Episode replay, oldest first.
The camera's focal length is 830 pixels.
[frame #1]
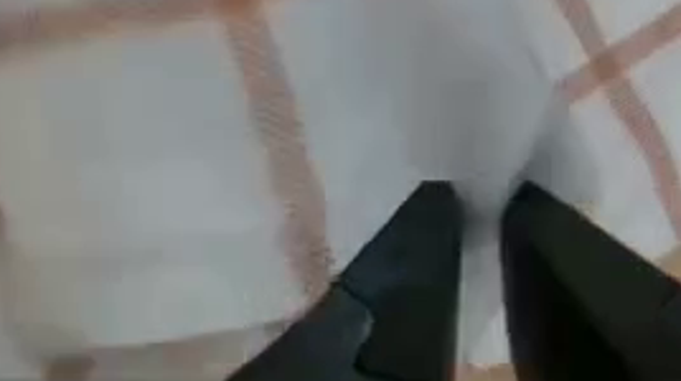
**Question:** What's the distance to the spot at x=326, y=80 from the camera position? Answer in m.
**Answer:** 0.171

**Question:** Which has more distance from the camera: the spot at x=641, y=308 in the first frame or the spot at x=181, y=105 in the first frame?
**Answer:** spot at x=181, y=105 in the first frame

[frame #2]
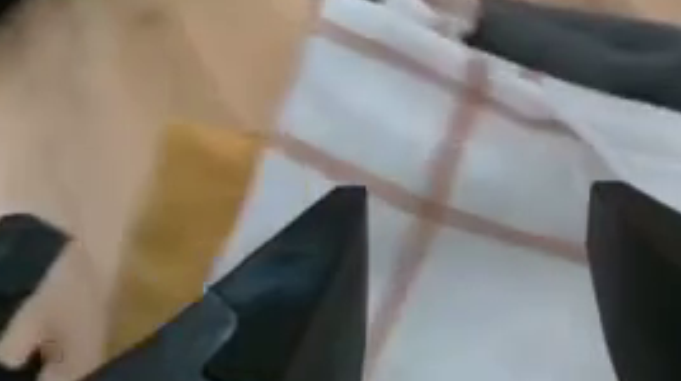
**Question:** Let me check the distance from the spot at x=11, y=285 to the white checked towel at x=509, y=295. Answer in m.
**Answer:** 0.129

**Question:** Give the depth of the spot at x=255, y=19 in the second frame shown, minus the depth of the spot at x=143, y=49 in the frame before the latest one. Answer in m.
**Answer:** 0.146

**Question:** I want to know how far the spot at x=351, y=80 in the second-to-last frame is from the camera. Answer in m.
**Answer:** 0.170

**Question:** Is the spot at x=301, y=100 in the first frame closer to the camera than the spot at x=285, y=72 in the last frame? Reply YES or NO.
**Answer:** YES.

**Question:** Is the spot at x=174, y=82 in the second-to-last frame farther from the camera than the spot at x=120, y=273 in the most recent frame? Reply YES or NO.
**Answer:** NO.

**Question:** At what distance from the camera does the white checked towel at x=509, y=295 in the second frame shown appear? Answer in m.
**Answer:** 0.210

